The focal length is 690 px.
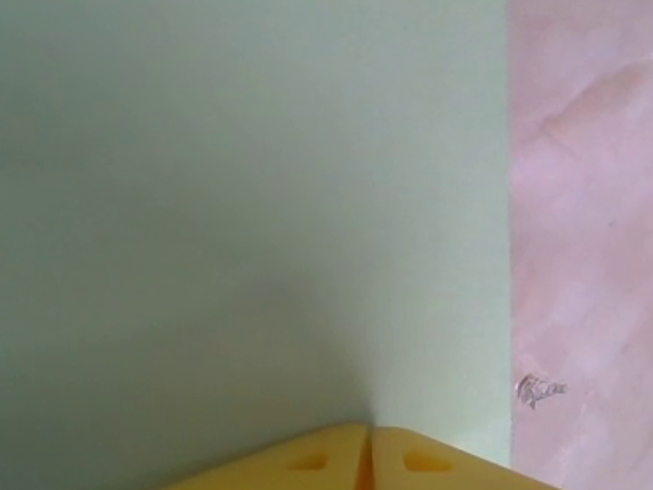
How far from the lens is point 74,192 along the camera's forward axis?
6.3cm

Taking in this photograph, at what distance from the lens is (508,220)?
0.305 feet

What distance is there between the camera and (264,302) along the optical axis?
78mm

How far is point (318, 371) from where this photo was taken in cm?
8.6

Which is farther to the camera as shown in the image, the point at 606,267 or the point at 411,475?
the point at 606,267

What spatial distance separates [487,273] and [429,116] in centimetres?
2.6

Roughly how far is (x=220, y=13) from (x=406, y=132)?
0.026m

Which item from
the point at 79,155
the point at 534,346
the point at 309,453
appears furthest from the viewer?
the point at 534,346

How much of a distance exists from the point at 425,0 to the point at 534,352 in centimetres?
5.8

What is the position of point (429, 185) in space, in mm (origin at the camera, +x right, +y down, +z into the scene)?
(13, -7, 83)

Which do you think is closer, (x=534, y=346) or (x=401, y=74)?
(x=401, y=74)

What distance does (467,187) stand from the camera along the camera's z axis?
8.7 centimetres

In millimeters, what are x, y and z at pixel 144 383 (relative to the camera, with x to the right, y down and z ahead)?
(-19, 14, 74)

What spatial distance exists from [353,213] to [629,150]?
0.048 metres

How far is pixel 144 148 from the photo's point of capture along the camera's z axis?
6.5 centimetres

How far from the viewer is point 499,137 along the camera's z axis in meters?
0.086

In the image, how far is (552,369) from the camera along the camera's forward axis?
111 millimetres

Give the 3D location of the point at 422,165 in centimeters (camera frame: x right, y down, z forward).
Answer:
(1.1, -0.9, 8.2)

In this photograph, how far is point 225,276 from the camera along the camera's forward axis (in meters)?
0.074

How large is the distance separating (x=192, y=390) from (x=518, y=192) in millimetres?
49

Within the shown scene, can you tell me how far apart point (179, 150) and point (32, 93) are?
14 mm

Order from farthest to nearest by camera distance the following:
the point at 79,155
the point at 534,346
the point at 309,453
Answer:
the point at 534,346, the point at 309,453, the point at 79,155
